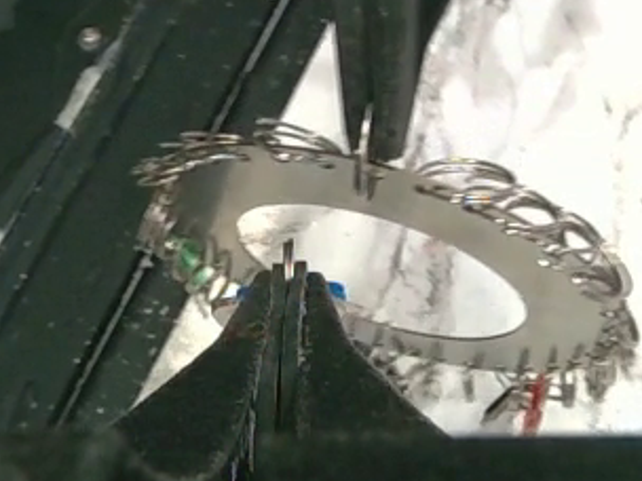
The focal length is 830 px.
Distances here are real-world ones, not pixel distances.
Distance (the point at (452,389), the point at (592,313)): 16.9cm.
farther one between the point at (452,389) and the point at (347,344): The point at (452,389).
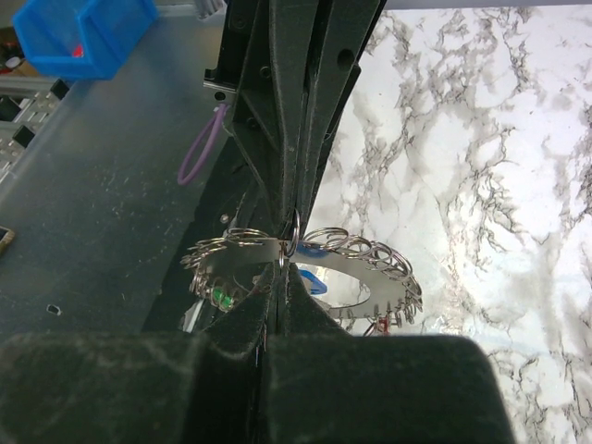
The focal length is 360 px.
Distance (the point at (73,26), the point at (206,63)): 31.3cm.
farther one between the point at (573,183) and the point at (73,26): The point at (73,26).
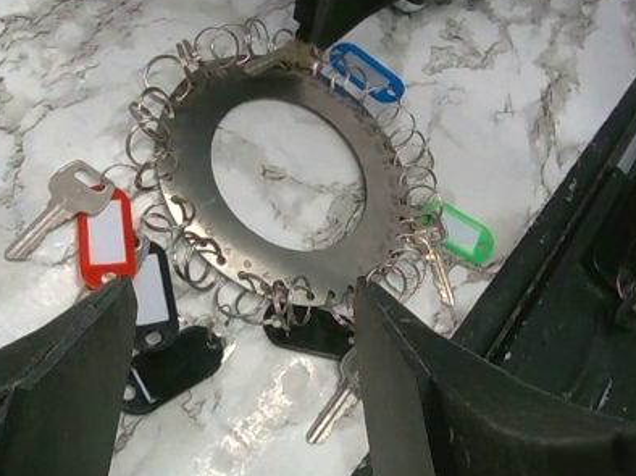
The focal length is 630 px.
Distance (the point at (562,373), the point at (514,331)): 3.6cm.
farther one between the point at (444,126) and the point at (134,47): The point at (444,126).
